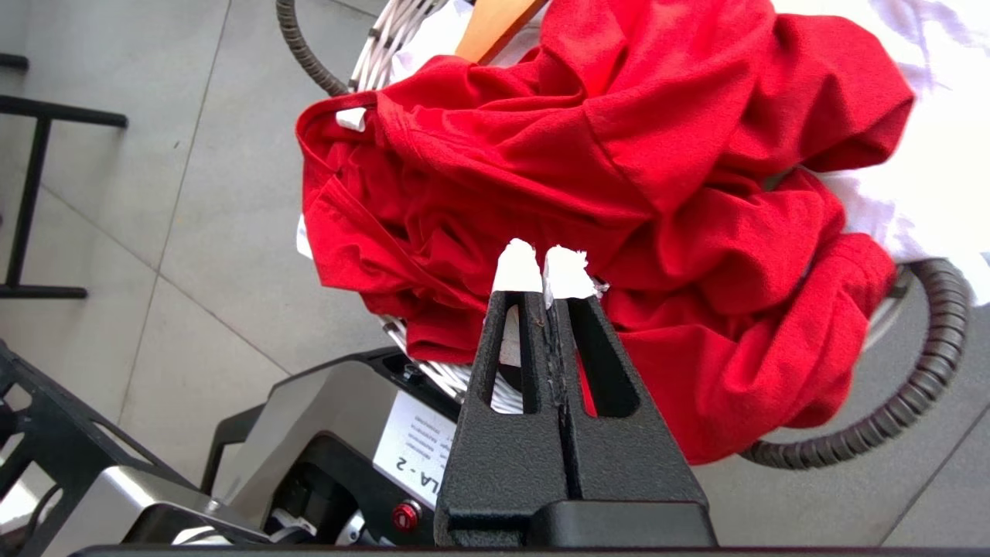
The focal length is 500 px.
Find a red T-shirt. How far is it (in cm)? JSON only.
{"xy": [619, 170], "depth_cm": 19.8}
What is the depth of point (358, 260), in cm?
30.2
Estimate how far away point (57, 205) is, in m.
1.304
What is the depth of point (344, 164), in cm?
30.2
